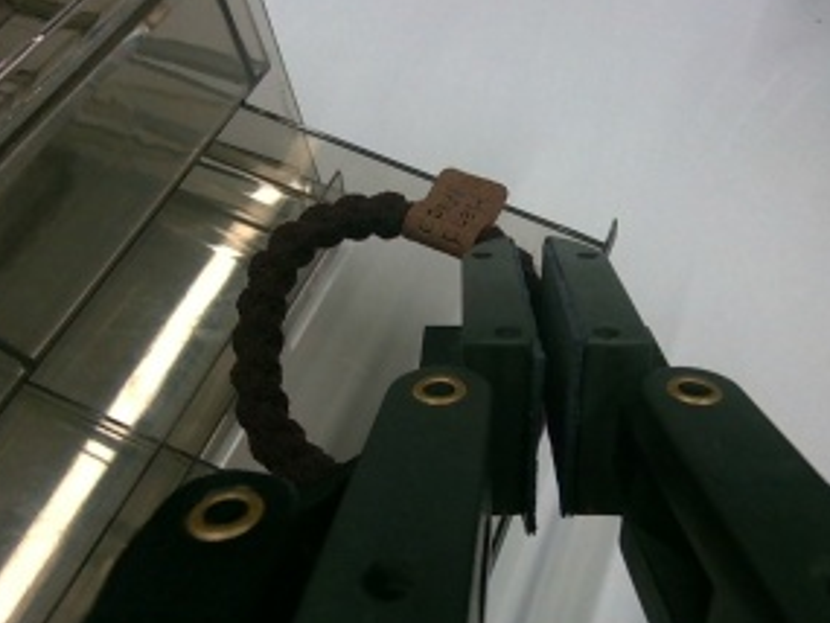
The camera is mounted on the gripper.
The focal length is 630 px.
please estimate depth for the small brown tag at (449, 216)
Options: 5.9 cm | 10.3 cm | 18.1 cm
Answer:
10.3 cm
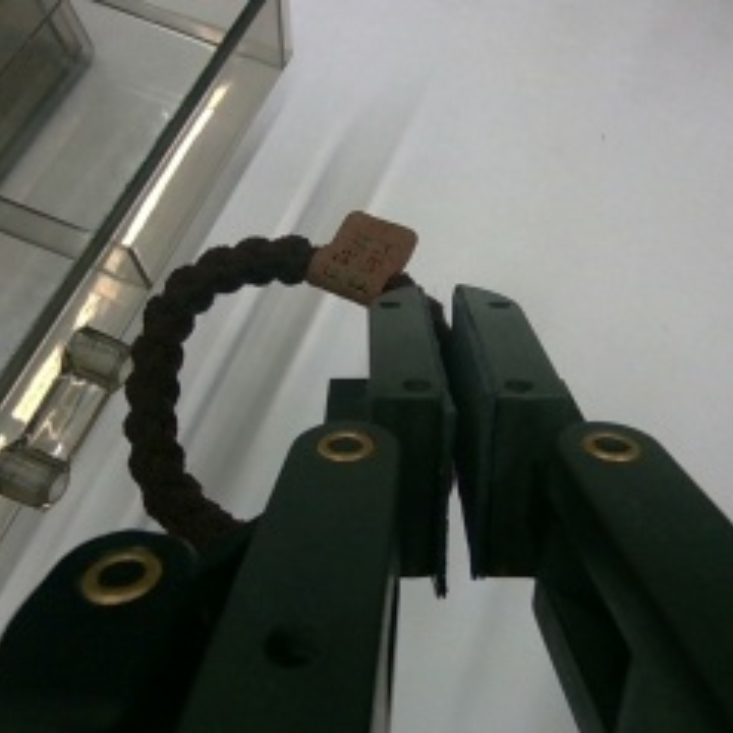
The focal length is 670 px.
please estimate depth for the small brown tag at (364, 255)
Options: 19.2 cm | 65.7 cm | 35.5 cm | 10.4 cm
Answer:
10.4 cm
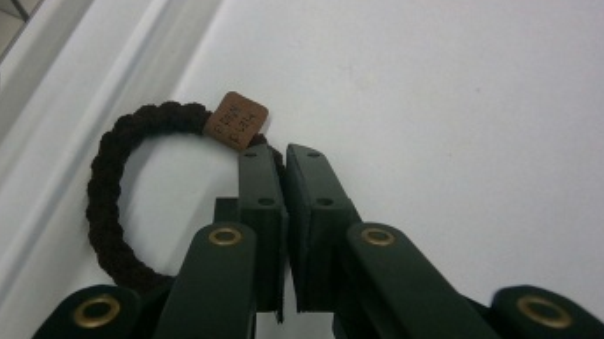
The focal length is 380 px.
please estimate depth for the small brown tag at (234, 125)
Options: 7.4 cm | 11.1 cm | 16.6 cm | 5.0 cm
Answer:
11.1 cm
